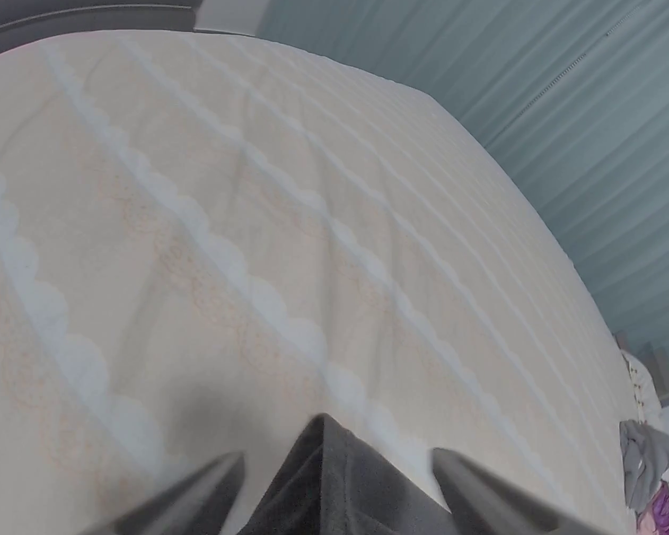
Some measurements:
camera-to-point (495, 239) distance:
37.1 cm
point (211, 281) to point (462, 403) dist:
16.7 cm
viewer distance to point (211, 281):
11.8 cm
